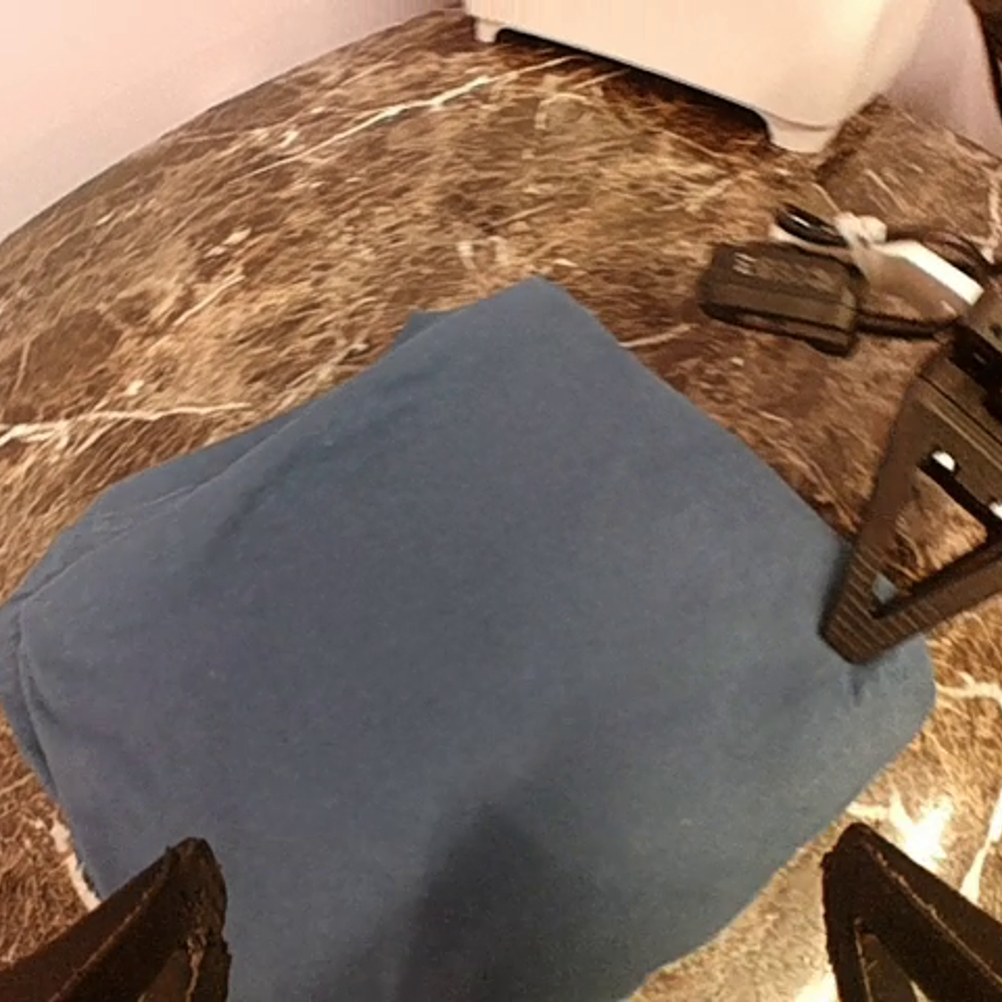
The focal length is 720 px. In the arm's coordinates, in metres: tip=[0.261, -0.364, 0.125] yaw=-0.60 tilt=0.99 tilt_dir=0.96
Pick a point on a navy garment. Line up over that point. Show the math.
Navy garment: pixel (456, 641)
Where the gripper would land: (520, 898)
Gap right in the image ≈ -0.018 m
Gap up in the image ≈ 0.075 m
Image right, in the arm's axes = (cos(yaw), sin(yaw)) = (cos(-0.60), sin(-0.60)) = (0.825, -0.565)
Image up, in the arm's axes = (-sin(yaw), cos(yaw)) = (0.565, 0.825)
Move = gap right · image right + gap up · image up = -0.018 · (0.825, -0.565) + 0.075 · (0.565, 0.825) = (0.028, 0.072) m
Target = tip + move = (0.261, -0.364) + (0.028, 0.072) = (0.289, -0.292) m
Distance to move = √(0.028² + 0.072²) = 0.077 m
Lined up already (within 0.02 m)? 0.077 ≥ 0.02, so no
